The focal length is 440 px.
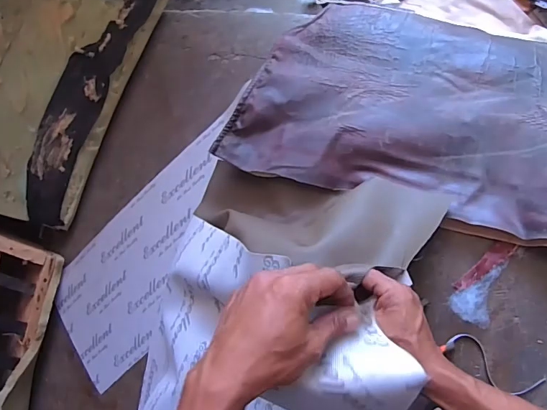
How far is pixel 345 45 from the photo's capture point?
68.2cm

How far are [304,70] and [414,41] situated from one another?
7.22 inches

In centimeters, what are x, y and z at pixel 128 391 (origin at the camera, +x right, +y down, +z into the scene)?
(-25.1, 31.0, 66.7)

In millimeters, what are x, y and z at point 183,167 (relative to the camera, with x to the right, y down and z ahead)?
(-153, -63, 739)

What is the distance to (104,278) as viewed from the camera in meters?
0.735

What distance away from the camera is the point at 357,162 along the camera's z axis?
61.7 centimetres

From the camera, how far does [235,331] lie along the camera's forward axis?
12.39 inches

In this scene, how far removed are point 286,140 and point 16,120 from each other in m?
0.473

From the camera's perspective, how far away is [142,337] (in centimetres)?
68.2

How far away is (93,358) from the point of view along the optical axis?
70.0cm

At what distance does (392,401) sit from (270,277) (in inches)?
5.88

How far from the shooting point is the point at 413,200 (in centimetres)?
55.0

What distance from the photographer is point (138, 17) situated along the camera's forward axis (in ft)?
2.510

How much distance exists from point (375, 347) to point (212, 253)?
0.265m

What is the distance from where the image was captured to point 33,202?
707 millimetres

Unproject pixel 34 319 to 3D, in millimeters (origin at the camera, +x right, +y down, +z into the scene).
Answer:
(-450, 211, 717)
